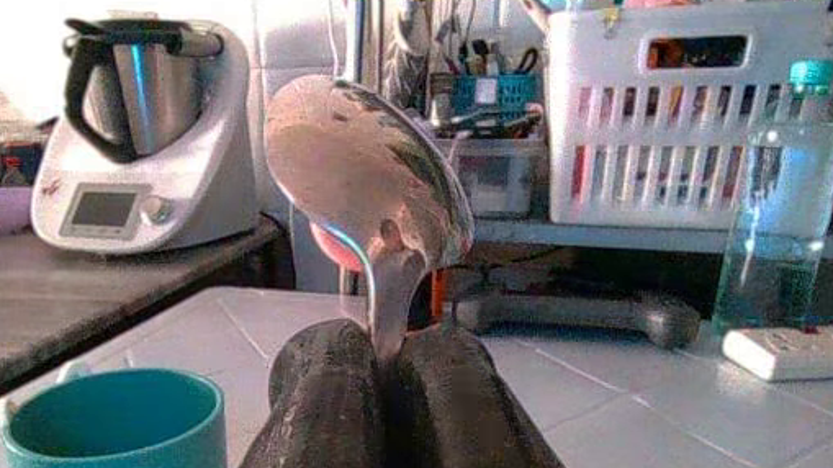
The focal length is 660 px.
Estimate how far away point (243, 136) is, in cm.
92.2
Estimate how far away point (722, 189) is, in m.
0.582
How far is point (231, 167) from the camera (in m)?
0.907
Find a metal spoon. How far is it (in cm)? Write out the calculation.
Position in the image: (362, 172)
Edges: (311, 236), (444, 156)
Size in the image = √((444 − 311)² + (236 − 156)²) = 155 px
True size ≈ 3.0 cm
Depth = focal length × true size / size in the image = 660 × 3.0 / 155 = 12.8 cm
